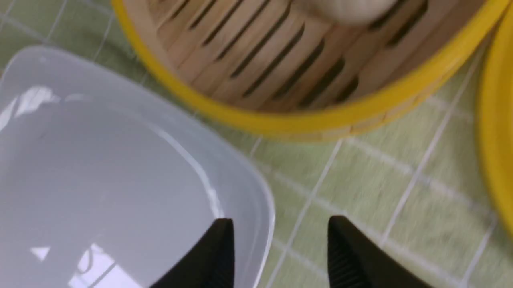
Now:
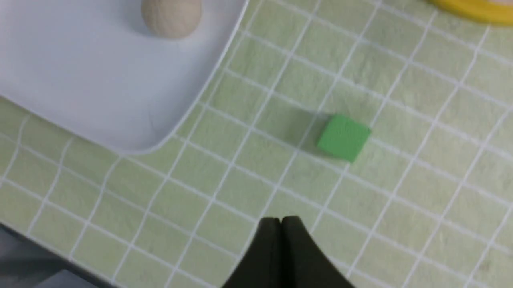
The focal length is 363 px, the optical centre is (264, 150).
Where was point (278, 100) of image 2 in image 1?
out of view
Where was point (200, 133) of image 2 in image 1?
out of view
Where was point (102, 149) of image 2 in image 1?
out of view
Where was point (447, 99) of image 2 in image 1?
out of view
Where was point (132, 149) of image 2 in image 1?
out of view
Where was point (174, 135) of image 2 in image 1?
out of view
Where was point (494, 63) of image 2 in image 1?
out of view
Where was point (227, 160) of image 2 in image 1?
out of view
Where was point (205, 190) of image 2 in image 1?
out of view
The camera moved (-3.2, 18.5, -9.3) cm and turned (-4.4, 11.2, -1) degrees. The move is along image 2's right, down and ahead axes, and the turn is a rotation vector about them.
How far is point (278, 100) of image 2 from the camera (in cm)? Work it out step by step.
In image 1: out of view, so can't triangulate
Depth ≈ 34.8 cm
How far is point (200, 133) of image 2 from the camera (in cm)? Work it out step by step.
In image 1: out of view, so can't triangulate
Depth ≈ 35.3 cm
